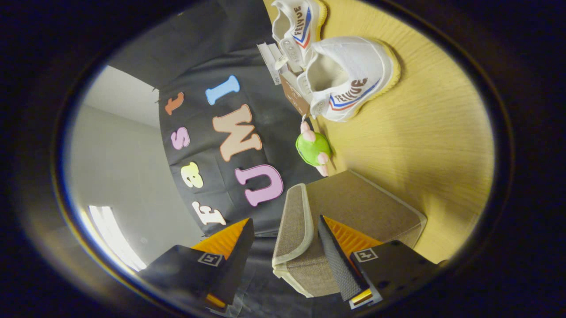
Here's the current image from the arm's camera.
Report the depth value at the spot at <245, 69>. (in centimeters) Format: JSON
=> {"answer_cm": 81.5}
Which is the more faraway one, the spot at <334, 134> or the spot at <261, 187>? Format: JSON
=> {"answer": "spot at <261, 187>"}
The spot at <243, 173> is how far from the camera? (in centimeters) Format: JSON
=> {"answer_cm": 101.0}
